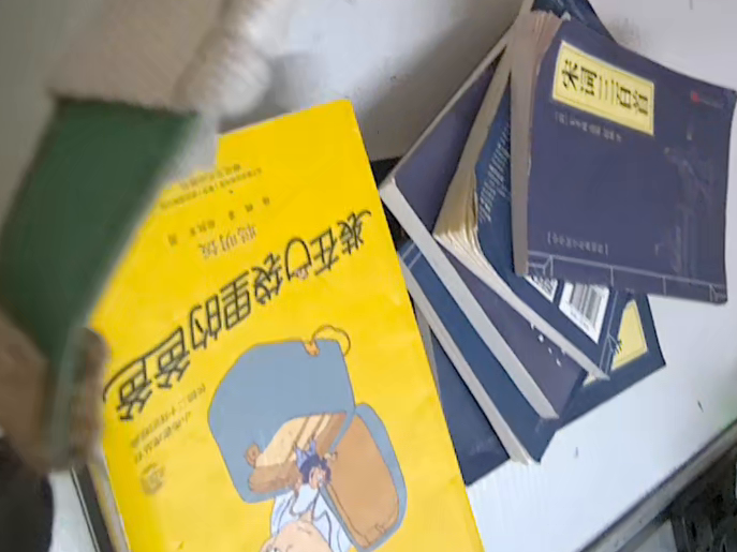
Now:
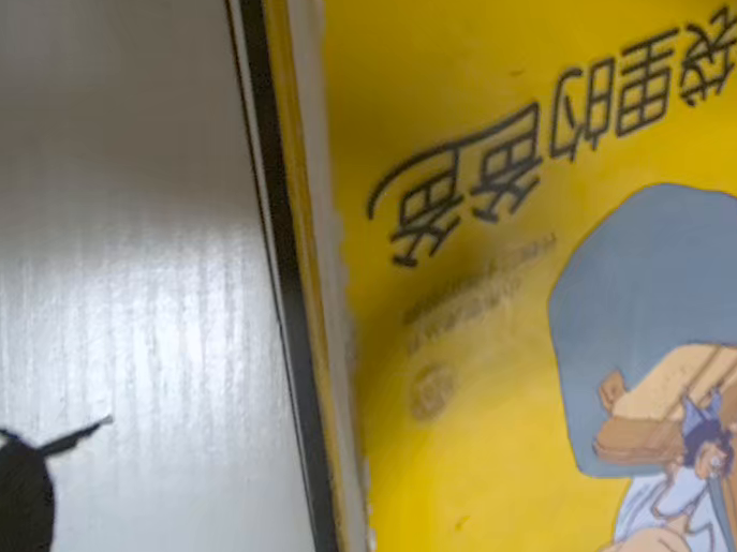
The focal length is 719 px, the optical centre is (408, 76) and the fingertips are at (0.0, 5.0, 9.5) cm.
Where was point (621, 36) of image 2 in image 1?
[218, 284]
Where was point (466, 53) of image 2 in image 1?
[139, 316]
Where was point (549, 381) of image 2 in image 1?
[216, 457]
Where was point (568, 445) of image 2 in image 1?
[234, 488]
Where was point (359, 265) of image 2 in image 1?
[102, 425]
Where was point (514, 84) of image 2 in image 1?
[167, 322]
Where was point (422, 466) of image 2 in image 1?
[153, 518]
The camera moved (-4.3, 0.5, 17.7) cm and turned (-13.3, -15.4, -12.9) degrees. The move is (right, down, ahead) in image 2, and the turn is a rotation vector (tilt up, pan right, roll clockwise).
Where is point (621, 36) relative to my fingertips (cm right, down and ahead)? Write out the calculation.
Match in image 1: (218, 284)
Lens distortion: small
With the camera's turn undone = (218, 284) rotated by (13.3, 15.4, 12.9) degrees = (397, 85)
Parallax in x = 397 - 621 = -224 px
Pixels from centre = 397 - 408 = -11 px
Depth = (focal length * move right - pixels from centre * move ahead) / parallax = (719 * (-4.3) - (-11) * 17.7) / (-224) = (-3091.7 - (-194.7)) / (-224) = -2897 / (-224) = 12.9 cm
Right of the camera = (x - centre x) * depth / focal length = (621 - 408) * 12.9 / 719 = 3.8 cm
Down from the camera = (y - centre y) * depth / focal length = (36 - 76) * 12.9 / 719 = -0.7 cm
Offset = (right, down, depth) - fingertips = (3.8, -0.7, 12.9) - (0.0, 5.0, 9.5) = (3.8, -5.7, 3.4) cm
Between the fingers? no
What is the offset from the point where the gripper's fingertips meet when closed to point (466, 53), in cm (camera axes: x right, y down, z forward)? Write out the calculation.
Match in image 1: (139, 316)
Lens distortion: small
With the camera's turn undone = (139, 316) rotated by (13.3, 15.4, 12.9) degrees = (325, 94)
Parallax in x = 325 - 466 = -141 px
Pixels from centre = 325 - 408 = -83 px
Depth = (focal length * move right - pixels from centre * move ahead) / parallax = (719 * (-4.3) - (-83) * 17.7) / (-141) = (-3091.7 - (-1469.1)) / (-141) = -1622.6 / (-141) = 11.5 cm
Right of the camera = (x - centre x) * depth / focal length = (466 - 408) * 11.5 / 719 = 0.9 cm
Down from the camera = (y - centre y) * depth / focal length = (53 - 76) * 11.5 / 719 = -0.4 cm
Offset = (right, down, depth) - fingertips = (0.9, -0.4, 11.5) - (0.0, 5.0, 9.5) = (0.9, -5.4, 2.0) cm
Between the fingers? no
